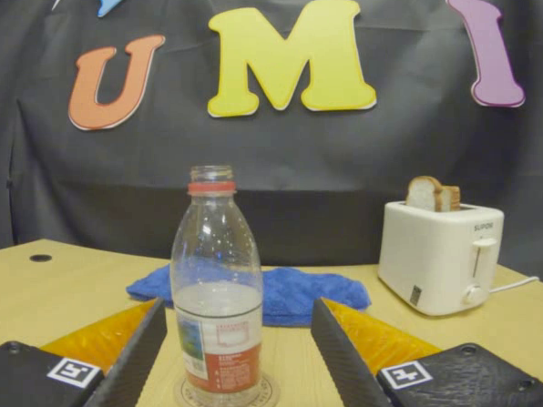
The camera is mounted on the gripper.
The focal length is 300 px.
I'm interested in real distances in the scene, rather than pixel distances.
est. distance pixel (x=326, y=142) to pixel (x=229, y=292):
45 centimetres
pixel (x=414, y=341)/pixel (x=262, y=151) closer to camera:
pixel (x=414, y=341)
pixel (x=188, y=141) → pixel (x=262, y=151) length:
17 centimetres
